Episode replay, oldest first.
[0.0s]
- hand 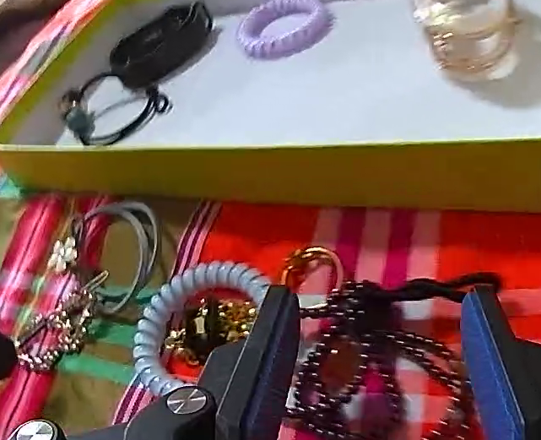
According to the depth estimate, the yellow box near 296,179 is 17 centimetres from the camera.
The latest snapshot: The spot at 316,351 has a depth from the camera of 15 centimetres.
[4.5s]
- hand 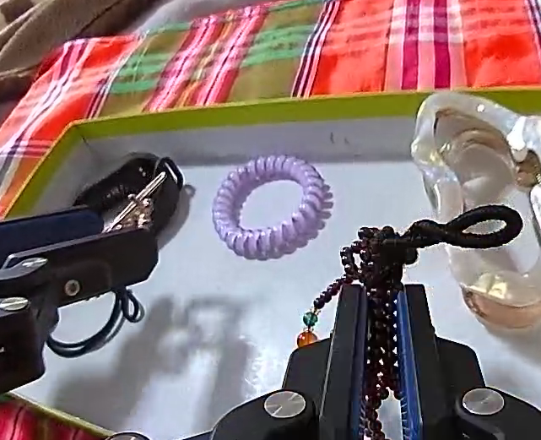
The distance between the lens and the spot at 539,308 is 13 centimetres.
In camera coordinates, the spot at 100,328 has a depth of 21 centimetres.
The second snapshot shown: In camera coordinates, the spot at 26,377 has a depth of 11 centimetres.
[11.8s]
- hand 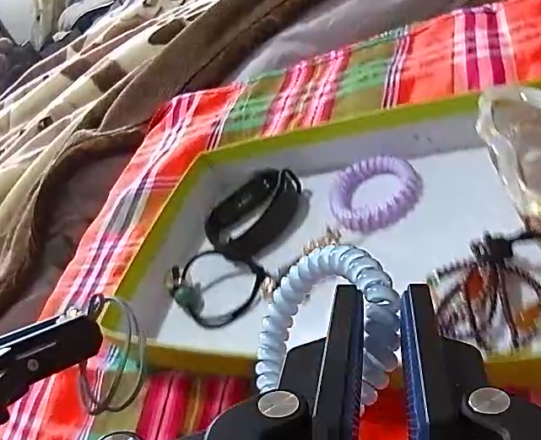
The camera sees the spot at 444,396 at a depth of 8 centimetres.
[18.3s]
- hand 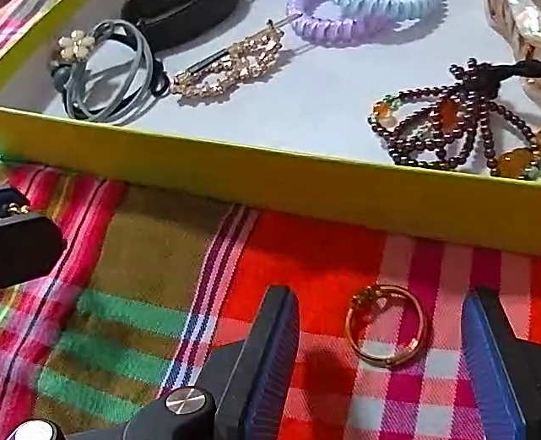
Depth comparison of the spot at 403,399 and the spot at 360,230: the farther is the spot at 360,230.
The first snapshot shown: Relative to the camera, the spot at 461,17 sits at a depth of 17 centimetres.
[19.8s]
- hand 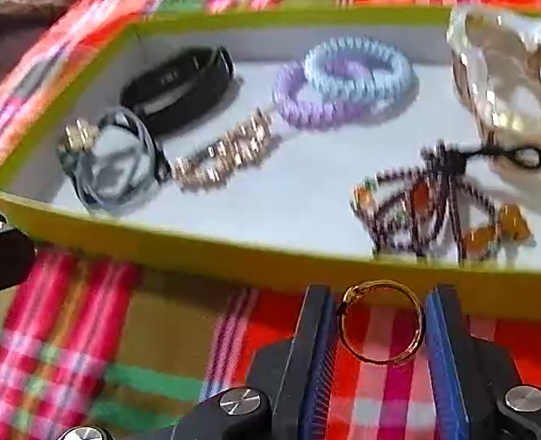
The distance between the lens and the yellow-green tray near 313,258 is 15 centimetres.
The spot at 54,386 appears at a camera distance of 19 centimetres.
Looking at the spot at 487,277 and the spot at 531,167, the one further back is the spot at 531,167.
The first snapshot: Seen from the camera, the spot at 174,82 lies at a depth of 27 centimetres.
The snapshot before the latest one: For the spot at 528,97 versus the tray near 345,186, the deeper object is the spot at 528,97.
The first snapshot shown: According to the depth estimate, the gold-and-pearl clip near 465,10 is 17 centimetres from the camera.
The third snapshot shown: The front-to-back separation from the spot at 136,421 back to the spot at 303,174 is 7 centimetres.
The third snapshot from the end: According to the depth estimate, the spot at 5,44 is 201 centimetres from the camera.
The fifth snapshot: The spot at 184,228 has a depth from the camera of 22 centimetres.
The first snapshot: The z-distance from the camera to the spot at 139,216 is 21 centimetres.
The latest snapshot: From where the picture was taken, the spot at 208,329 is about 18 centimetres away.
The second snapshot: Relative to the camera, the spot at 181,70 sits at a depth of 34 centimetres.
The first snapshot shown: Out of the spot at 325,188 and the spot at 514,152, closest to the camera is the spot at 514,152.
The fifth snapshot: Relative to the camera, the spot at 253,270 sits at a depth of 18 centimetres.
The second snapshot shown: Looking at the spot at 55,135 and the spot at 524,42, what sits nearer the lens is the spot at 524,42.
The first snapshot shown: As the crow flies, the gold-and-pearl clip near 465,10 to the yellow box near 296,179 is 9 centimetres.
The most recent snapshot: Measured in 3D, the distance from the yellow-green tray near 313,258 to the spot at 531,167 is 9 centimetres.
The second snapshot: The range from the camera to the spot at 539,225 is 14 centimetres.
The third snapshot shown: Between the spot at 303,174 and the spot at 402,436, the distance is 19 centimetres.
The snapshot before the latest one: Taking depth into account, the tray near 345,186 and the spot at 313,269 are 3 centimetres apart.
